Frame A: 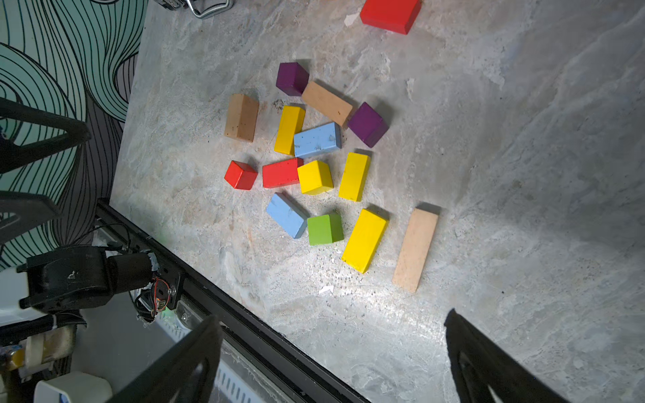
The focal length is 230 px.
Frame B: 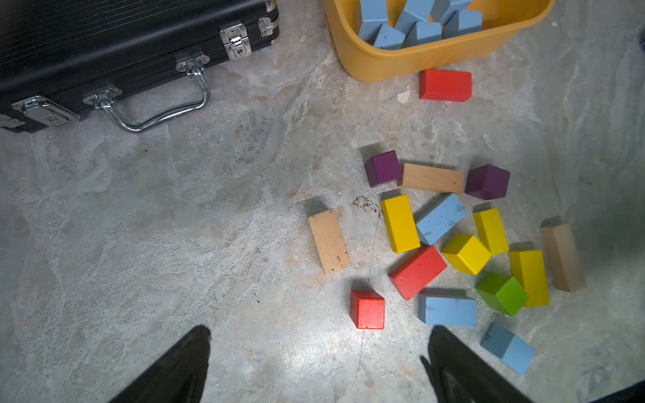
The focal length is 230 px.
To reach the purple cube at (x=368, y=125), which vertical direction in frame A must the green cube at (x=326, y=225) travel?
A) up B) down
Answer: A
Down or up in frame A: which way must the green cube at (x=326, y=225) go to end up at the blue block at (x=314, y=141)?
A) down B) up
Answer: B
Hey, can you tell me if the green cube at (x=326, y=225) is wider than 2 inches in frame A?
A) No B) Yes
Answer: A
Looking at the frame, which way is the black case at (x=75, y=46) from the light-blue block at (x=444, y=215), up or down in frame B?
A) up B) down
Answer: A
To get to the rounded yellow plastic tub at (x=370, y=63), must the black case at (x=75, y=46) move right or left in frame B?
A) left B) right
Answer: B
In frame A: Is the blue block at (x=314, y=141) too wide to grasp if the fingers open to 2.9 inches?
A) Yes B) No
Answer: B
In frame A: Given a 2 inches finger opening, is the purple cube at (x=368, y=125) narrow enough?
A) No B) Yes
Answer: B
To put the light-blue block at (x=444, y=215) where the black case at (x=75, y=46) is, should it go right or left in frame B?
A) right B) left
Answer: B
